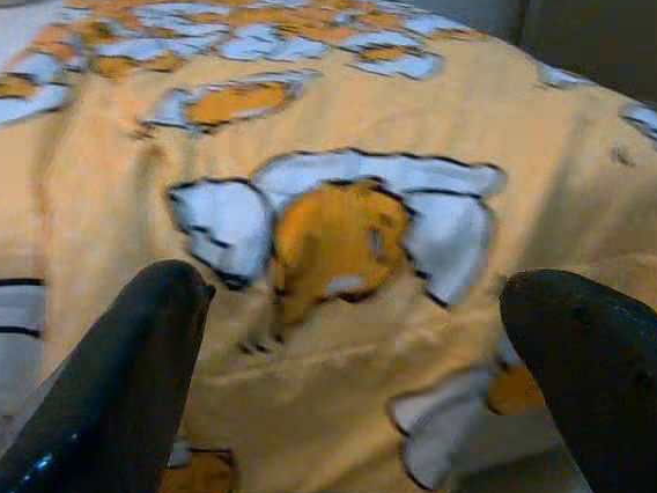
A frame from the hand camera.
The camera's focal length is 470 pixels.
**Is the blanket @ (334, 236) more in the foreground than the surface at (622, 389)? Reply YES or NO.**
NO.

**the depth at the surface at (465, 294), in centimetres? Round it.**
About 43 cm.

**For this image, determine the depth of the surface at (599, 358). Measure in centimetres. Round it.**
About 7 cm.

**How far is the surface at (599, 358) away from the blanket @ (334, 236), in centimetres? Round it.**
About 34 cm.

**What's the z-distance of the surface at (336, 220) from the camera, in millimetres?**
About 418 mm.

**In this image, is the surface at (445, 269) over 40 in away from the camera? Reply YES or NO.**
NO.

